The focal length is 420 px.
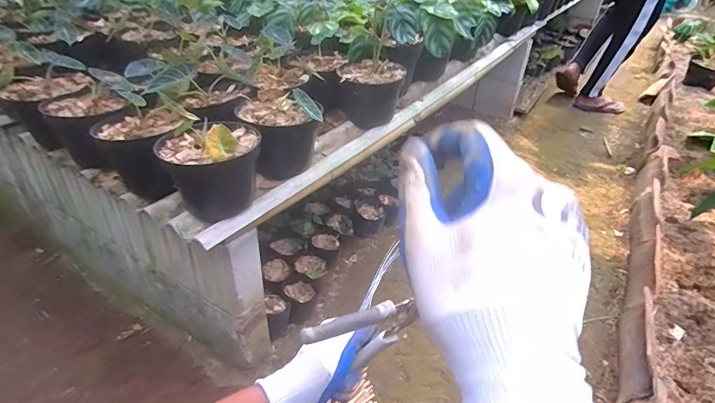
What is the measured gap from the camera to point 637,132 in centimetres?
191.1

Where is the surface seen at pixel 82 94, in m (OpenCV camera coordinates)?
(-0.602, -0.234, 0.909)

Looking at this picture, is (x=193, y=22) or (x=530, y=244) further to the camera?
(x=193, y=22)

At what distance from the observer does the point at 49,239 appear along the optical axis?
1.257 m

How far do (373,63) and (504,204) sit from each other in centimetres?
89.2

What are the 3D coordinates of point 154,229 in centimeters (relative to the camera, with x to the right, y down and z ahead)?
(-43.7, 6.0, 89.5)

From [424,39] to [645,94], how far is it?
166.8cm

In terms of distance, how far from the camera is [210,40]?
3.986 feet

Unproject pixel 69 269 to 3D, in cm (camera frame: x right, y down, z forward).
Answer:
(-84.2, 19.9, 121.5)

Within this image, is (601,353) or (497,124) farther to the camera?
(497,124)

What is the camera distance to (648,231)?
1.266 metres

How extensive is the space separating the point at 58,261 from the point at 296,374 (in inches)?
45.75

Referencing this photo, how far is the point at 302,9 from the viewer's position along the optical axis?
1182 millimetres

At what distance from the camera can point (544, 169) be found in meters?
1.677

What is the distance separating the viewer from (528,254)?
19.0 centimetres

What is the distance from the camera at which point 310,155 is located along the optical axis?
0.877 m

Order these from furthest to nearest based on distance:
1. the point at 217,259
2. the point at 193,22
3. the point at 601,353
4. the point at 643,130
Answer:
the point at 643,130, the point at 193,22, the point at 601,353, the point at 217,259

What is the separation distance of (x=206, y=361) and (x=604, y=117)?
2.035 m

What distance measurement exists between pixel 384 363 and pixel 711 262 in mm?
1000

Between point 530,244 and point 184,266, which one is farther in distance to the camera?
point 184,266

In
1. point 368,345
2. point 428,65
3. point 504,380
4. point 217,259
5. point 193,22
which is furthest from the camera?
point 193,22

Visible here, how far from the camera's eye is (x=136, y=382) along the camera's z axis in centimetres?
94.7

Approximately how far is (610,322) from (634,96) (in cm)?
157.8
